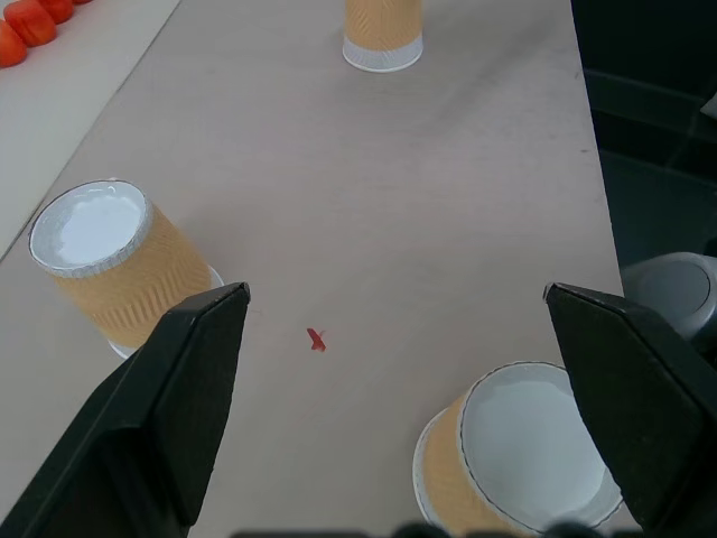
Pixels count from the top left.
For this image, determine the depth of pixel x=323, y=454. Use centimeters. That's 22 cm.
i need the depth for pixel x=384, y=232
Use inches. It's about 11 in away.
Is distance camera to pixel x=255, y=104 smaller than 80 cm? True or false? True.
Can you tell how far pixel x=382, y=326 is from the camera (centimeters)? I'd estimate 25 cm.
